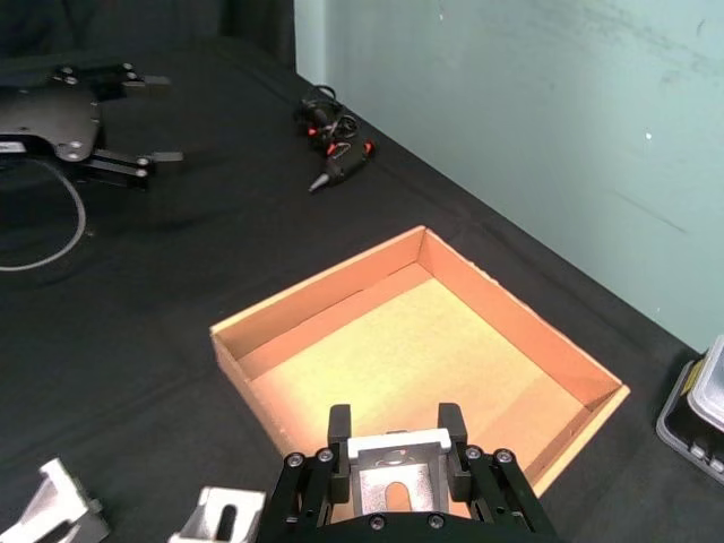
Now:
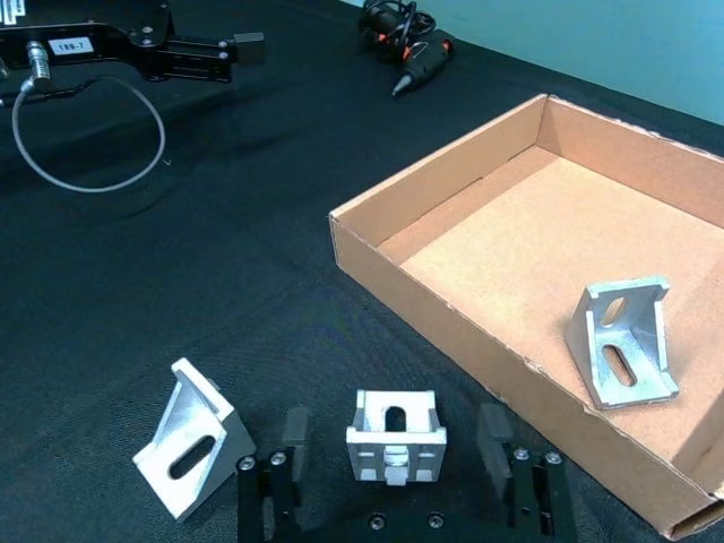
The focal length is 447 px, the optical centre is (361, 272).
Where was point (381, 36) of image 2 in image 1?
[311, 131]
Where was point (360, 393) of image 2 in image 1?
[205, 490]
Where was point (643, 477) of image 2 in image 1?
out of view
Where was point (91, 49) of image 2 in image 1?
[23, 150]
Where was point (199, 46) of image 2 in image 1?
[121, 162]
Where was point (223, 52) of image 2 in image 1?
[141, 170]
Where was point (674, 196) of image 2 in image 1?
[506, 332]
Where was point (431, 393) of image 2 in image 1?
[262, 494]
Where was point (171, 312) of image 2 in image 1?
[62, 392]
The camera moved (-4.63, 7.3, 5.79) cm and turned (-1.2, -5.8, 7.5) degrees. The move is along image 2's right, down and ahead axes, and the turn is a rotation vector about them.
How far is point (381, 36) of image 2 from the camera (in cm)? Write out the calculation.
In image 1: (311, 131)
Lens distortion: small
Corrected for the turn = (311, 131) rotated by (1.2, 5.8, -7.5) degrees = (338, 127)
Shift in y = 127 - 36 = 91 px
Pixels from centre = 127 - 272 = -145 px
Depth = (focal length * move down - pixels from centre * move ahead) / shift = (447 * 7.3 - (-145) * 5.79) / 91 = (3263.1 - (-839.55)) / 91 = 4102.65 / 91 = 45.1 cm
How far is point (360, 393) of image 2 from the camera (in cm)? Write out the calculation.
In image 1: (205, 490)
Lens distortion: small
Corrected for the turn = (205, 490) rotated by (1.2, 5.8, -7.5) degrees = (283, 488)
Shift in y = 488 - 393 = 95 px
Pixels from centre = 488 - 272 = 216 px
Depth = (focal length * move down - pixels from centre * move ahead) / shift = (447 * 7.3 - 216 * 5.79) / 95 = (3263.1 - 1250.64) / 95 = 2012.46 / 95 = 21.2 cm
